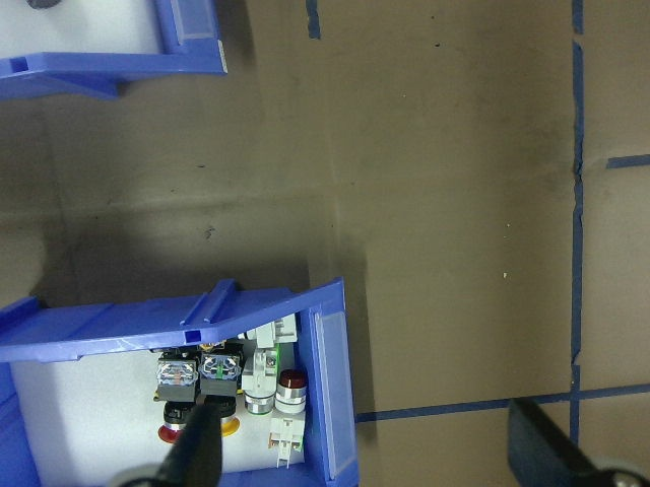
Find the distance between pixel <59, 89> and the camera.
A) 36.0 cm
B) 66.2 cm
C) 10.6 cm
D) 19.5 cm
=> A) 36.0 cm
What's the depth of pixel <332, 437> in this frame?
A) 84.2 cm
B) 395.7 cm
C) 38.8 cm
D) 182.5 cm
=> C) 38.8 cm
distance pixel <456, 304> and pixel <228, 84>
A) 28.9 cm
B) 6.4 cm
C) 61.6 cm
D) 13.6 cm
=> A) 28.9 cm
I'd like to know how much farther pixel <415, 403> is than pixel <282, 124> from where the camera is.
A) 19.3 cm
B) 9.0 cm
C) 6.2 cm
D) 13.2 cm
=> C) 6.2 cm
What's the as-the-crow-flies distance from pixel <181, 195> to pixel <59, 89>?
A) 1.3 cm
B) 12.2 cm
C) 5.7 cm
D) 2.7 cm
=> B) 12.2 cm
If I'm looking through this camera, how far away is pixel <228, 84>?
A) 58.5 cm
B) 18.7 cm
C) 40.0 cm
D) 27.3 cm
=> C) 40.0 cm
